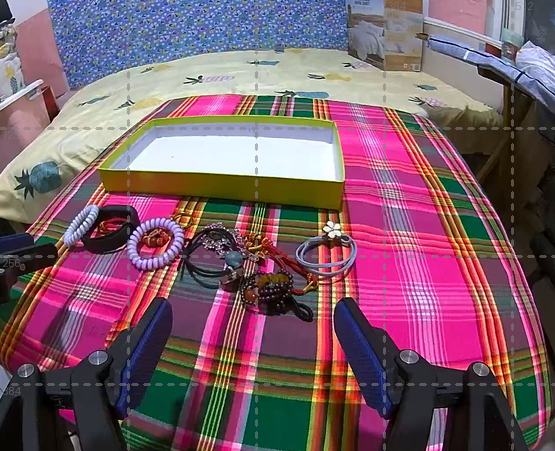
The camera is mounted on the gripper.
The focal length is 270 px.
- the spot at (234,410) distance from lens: 13 centimeters
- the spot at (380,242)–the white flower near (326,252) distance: 5 centimeters
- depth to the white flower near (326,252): 23 centimeters
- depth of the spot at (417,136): 41 centimeters
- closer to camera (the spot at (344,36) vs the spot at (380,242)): the spot at (380,242)
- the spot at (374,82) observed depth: 97 centimeters
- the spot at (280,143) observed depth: 36 centimeters
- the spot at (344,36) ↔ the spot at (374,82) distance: 75 centimeters
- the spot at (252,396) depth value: 14 centimeters
